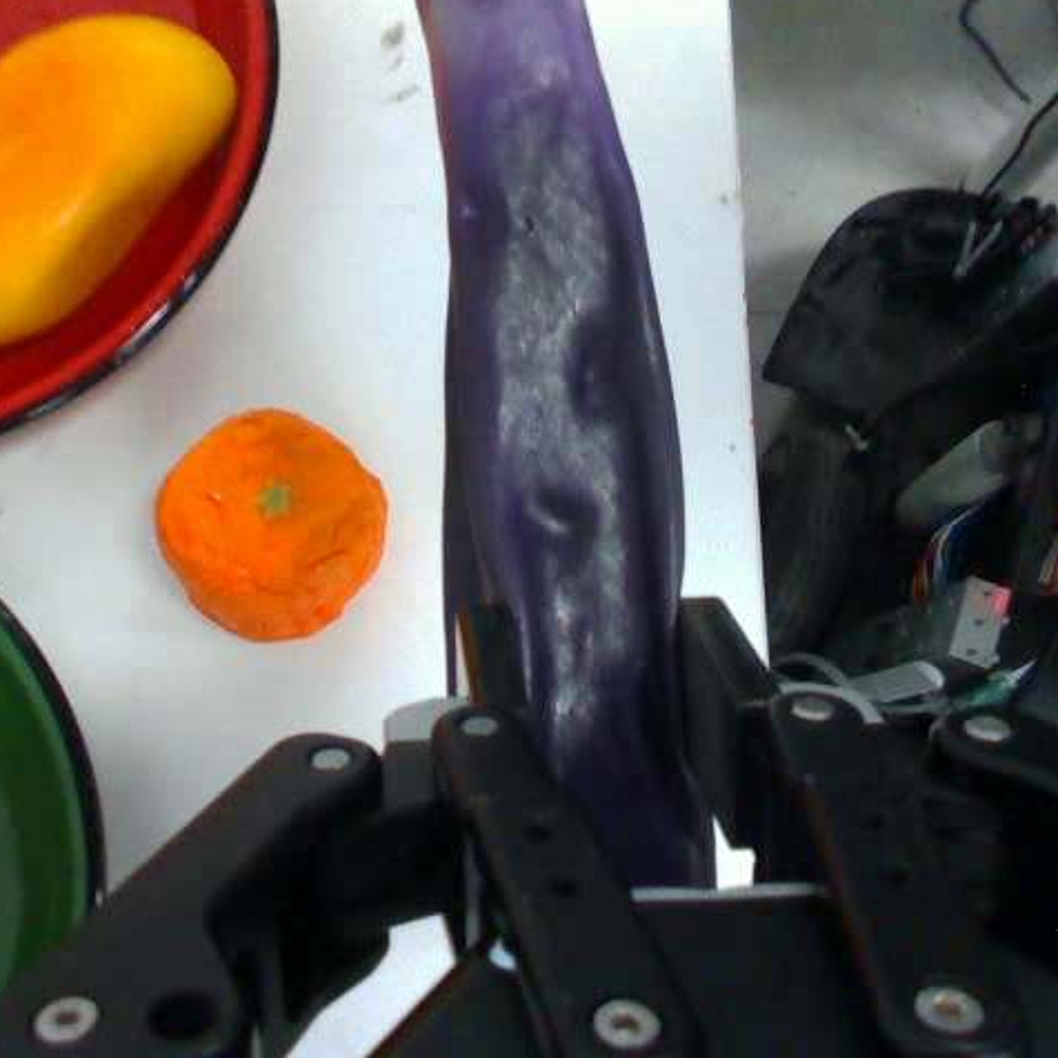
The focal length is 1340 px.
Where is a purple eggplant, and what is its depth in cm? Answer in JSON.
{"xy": [561, 412], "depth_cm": 19.5}
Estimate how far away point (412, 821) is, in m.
0.14
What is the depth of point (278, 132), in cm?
42.1
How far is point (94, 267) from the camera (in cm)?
38.0
